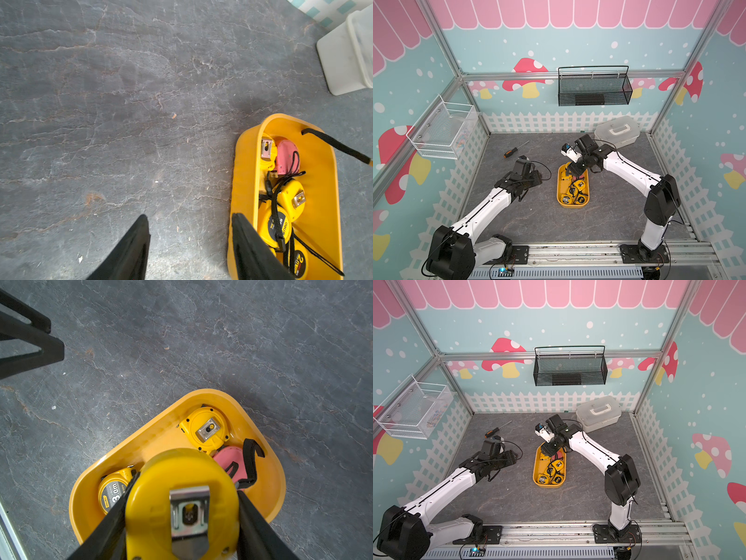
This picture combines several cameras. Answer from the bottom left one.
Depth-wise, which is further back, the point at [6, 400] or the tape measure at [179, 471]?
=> The point at [6, 400].
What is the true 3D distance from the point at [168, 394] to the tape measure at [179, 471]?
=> 19.9 cm.
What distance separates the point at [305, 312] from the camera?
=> 26.2 cm.
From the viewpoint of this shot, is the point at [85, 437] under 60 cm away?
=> Yes.
